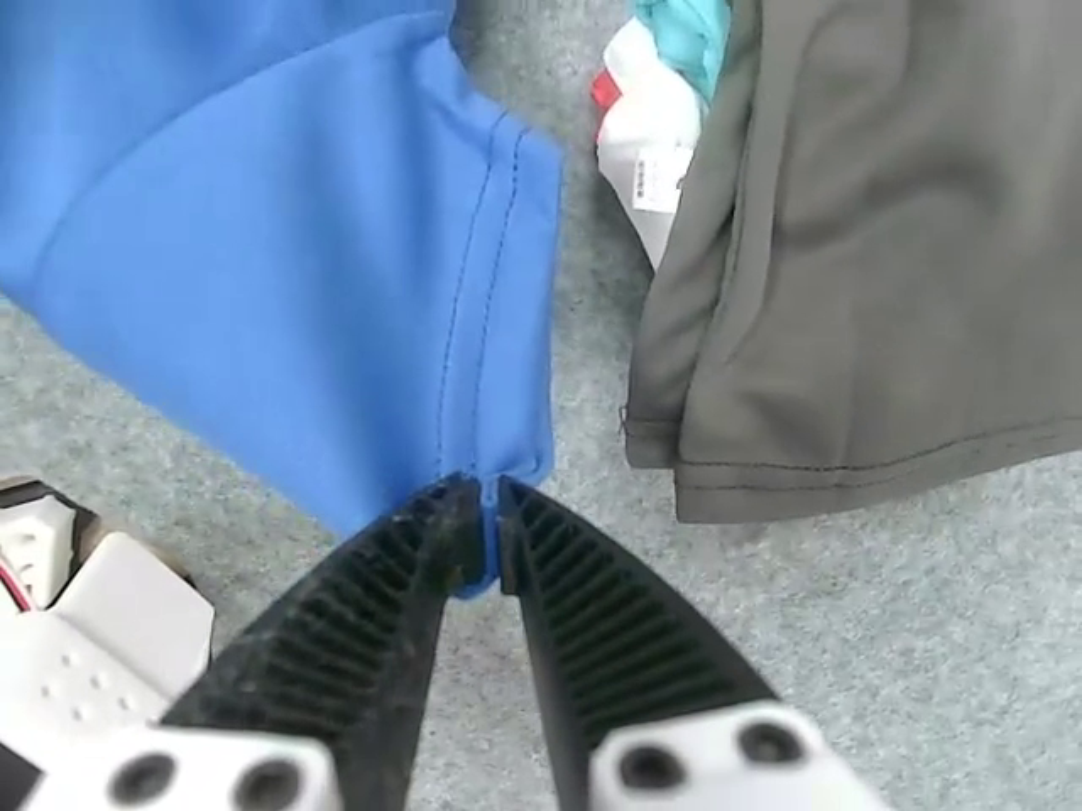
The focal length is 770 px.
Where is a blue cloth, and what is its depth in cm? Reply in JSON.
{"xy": [688, 29], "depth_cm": 17.1}
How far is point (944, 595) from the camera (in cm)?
30.5
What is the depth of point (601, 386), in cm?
25.4
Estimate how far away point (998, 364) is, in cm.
18.3
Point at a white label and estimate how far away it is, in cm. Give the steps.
Location: (660, 164)
Edge pixels: (657, 212), (665, 148)
Size in pixels = √((665 − 657)² + (212 − 148)²) = 64 px
Real size ≈ 1.5 cm
Distance = focal length × real size ÷ size in pixels = 770 × 1.5 ÷ 64 = 18.0 cm
